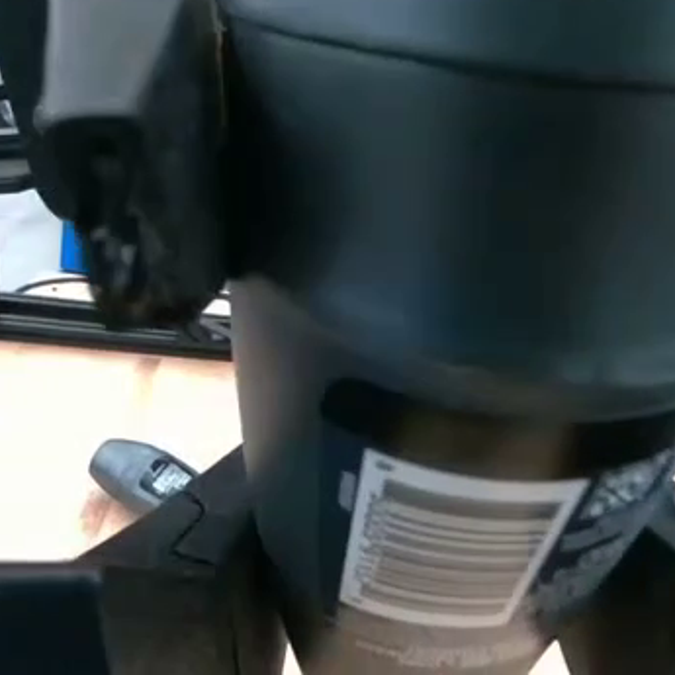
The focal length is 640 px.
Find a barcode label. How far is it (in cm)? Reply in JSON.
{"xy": [450, 531], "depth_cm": 5.8}
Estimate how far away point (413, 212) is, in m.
0.044
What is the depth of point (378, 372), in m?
0.051
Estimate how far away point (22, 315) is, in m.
0.668
